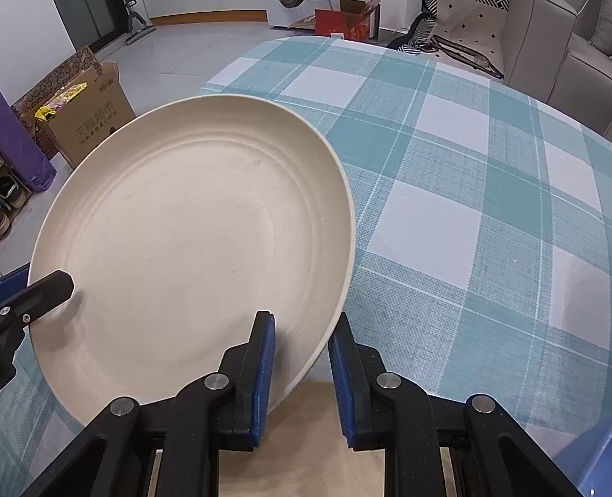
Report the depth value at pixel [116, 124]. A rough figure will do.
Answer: Its depth is about 0.94 meters.
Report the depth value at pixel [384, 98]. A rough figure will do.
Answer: Its depth is about 0.30 meters.
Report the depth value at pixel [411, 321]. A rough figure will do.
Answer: Its depth is about 0.19 meters.
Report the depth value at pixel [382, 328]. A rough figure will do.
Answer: Its depth is about 0.19 meters.
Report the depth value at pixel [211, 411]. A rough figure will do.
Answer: Its depth is about 0.07 meters.
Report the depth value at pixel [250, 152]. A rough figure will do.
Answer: Its depth is about 0.17 meters.
